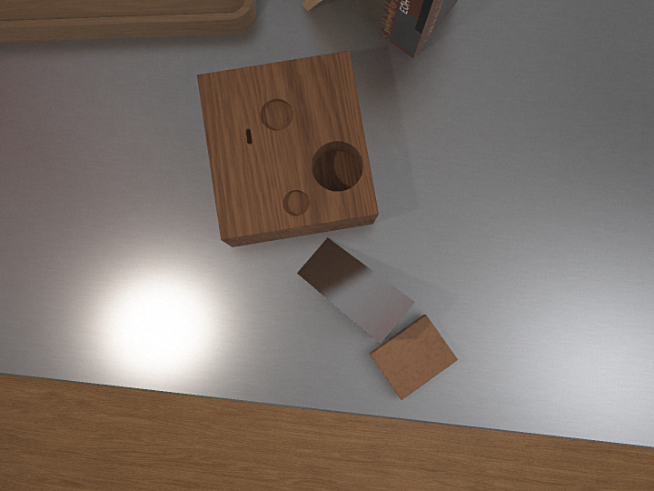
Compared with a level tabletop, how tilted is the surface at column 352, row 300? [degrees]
33 deg.
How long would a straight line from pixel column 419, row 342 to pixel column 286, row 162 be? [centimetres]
19.2 cm.
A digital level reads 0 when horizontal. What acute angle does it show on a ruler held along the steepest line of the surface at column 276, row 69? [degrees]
0 deg.
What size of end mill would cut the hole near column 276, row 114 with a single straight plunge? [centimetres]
2.7 cm.
